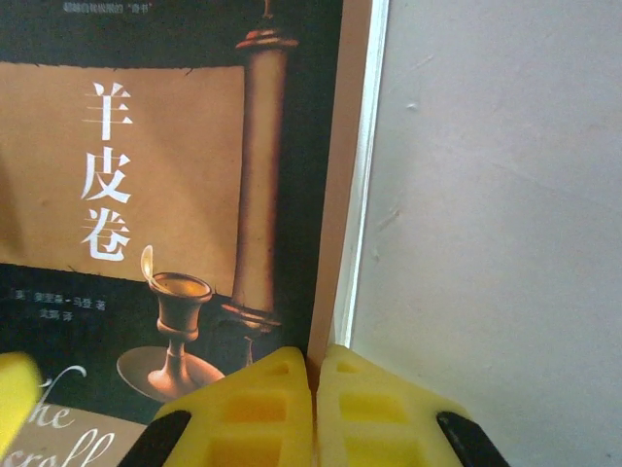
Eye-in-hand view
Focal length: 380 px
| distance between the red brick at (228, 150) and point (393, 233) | No red brick visible. |
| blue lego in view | No. |
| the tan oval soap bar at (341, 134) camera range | No tan oval soap bar in view. |
| est. distance point (420, 341) to point (85, 316) | 0.09 m. |
| orange-panel book (x, y) | (165, 195) |
